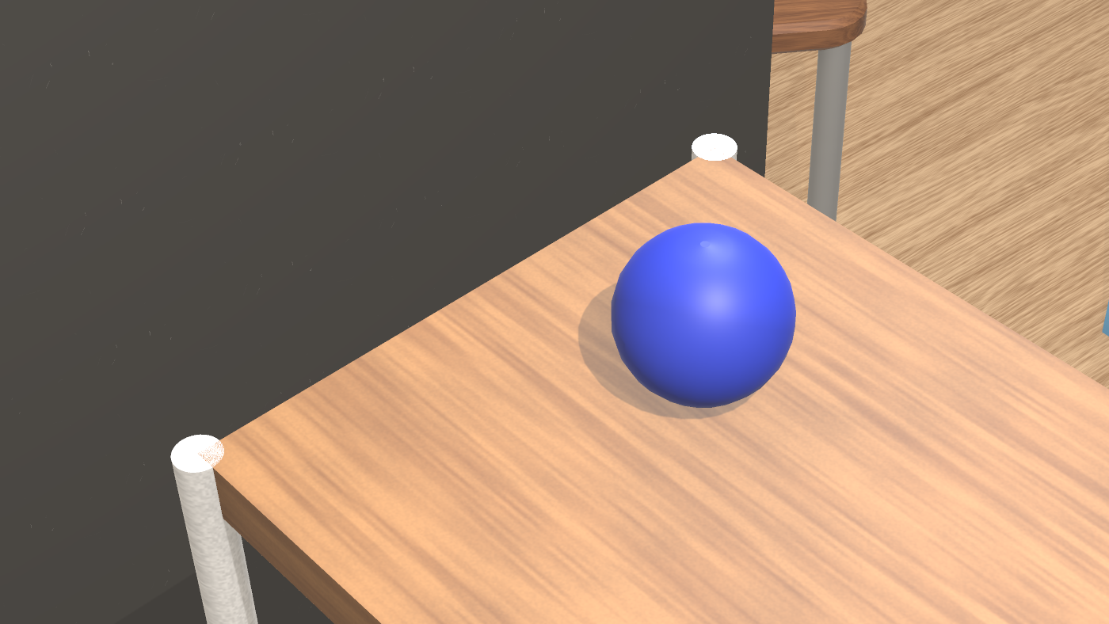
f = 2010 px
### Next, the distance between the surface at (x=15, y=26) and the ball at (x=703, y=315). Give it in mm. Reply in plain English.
It comes to 266 mm.

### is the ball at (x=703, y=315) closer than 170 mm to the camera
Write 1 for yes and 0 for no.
0

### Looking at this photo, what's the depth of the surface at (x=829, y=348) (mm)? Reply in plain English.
About 454 mm from the camera.

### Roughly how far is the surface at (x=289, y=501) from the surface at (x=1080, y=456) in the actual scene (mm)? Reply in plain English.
168 mm

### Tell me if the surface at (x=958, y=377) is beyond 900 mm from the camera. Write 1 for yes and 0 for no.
0

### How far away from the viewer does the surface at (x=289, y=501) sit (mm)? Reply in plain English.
I'd estimate 423 mm.

